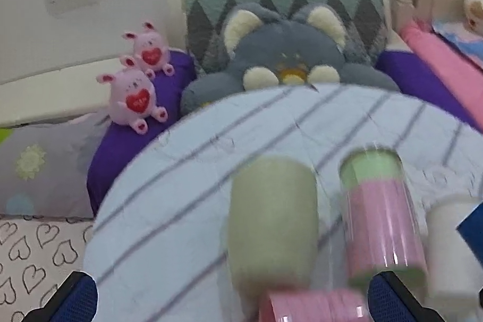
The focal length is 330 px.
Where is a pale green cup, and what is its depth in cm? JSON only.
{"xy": [272, 229], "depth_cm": 23.4}
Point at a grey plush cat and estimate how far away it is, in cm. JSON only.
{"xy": [286, 53], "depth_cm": 85.1}
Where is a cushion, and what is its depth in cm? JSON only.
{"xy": [56, 171], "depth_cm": 86.5}
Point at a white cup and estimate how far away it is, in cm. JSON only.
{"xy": [448, 250], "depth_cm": 21.5}
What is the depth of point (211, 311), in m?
0.252
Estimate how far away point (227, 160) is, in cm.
38.0
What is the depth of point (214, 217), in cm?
32.4
